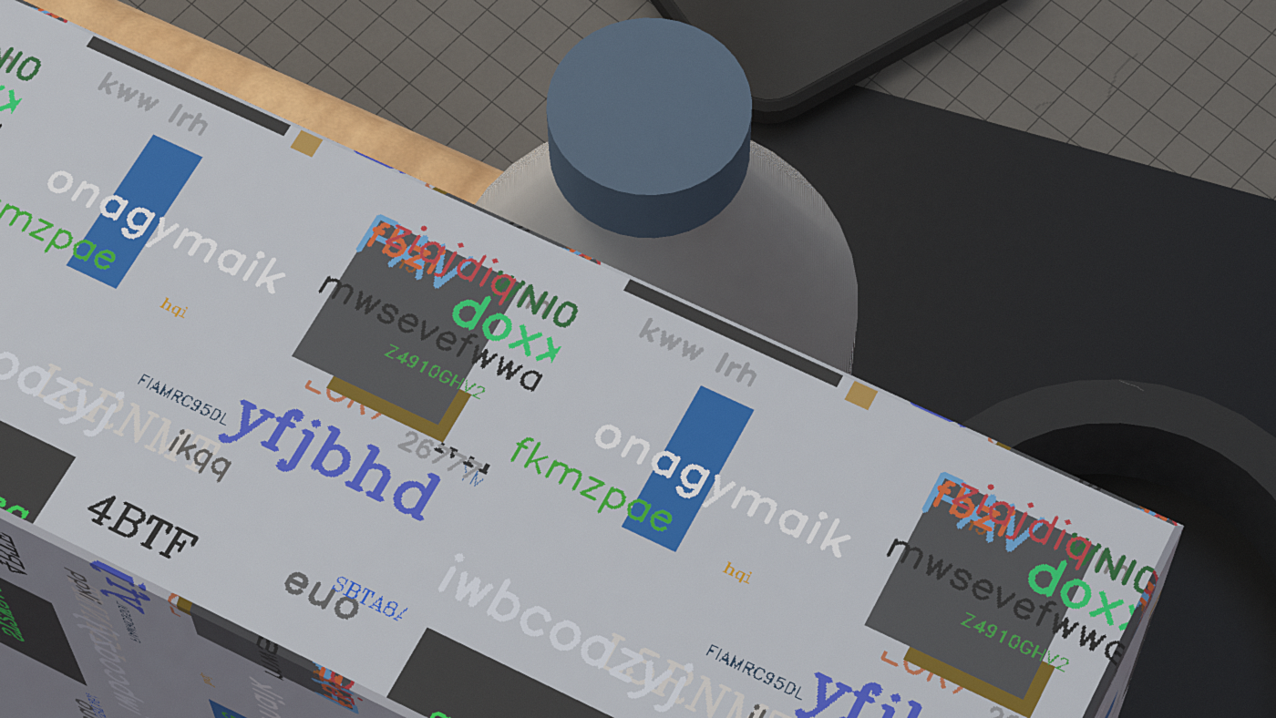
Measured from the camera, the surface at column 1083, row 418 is 66.2 cm away.
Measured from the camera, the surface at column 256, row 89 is 69.5 cm away.
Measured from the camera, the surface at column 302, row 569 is 36.4 cm away.
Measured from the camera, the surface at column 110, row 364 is 37.5 cm away.
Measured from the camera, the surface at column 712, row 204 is 49.4 cm away.
